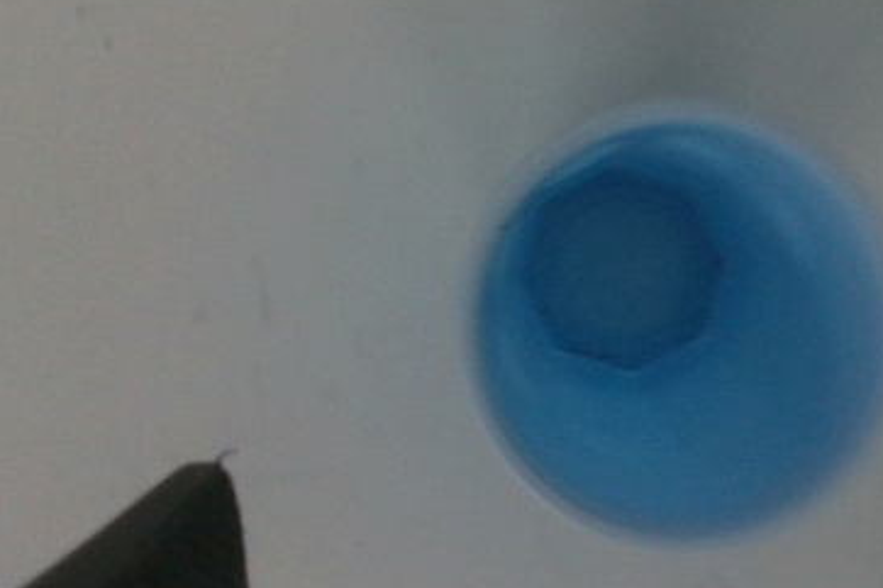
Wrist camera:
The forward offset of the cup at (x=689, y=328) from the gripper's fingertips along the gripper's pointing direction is 13.1 centimeters.
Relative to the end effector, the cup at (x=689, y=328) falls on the right.
